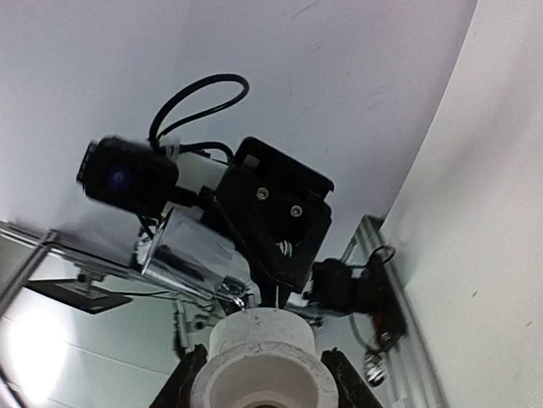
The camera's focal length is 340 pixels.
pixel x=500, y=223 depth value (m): 0.360
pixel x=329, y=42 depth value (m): 0.537
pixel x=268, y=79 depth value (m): 0.574
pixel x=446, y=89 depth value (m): 0.544
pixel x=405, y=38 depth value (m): 0.524
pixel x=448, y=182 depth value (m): 0.494
